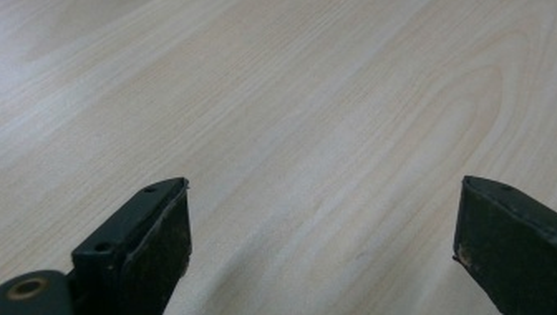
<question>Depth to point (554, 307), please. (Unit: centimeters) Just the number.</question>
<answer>6</answer>
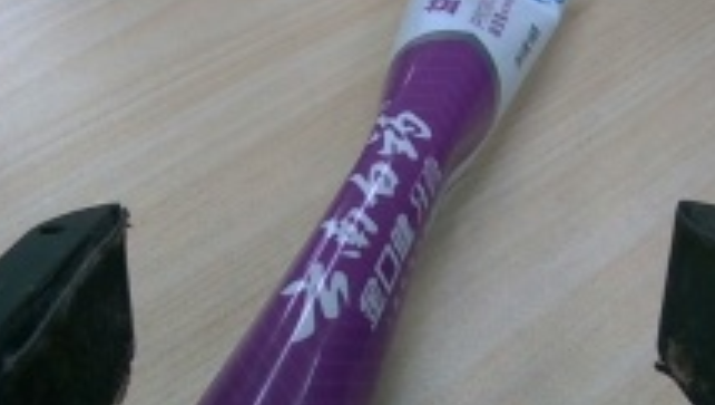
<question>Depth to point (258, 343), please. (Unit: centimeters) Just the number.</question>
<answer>12</answer>
